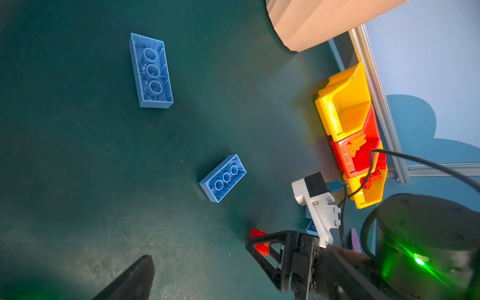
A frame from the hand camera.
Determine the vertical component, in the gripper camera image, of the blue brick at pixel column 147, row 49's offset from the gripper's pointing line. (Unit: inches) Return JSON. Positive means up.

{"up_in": 4.4}

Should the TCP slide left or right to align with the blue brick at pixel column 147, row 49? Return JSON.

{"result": "left"}

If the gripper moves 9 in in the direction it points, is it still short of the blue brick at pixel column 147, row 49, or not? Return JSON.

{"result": false}

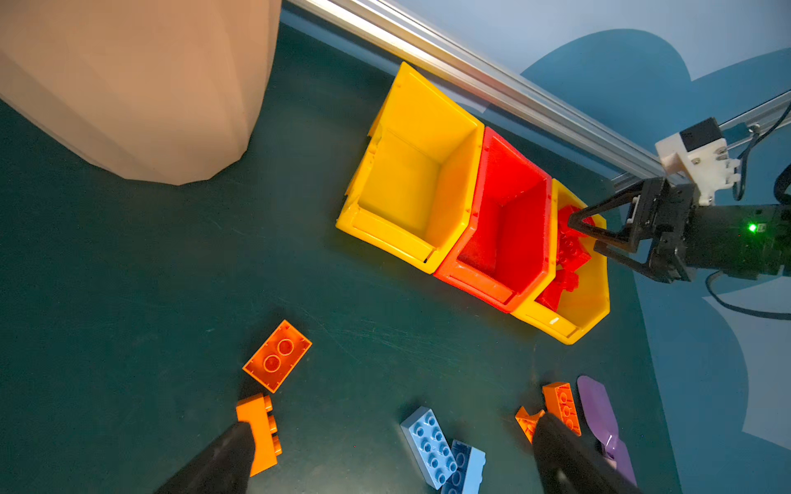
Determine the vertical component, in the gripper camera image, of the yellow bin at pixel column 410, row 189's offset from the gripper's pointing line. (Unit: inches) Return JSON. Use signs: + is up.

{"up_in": 0.7}

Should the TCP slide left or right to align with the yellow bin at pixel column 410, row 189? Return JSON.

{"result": "right"}

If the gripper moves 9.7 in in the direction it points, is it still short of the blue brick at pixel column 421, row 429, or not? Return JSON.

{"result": false}

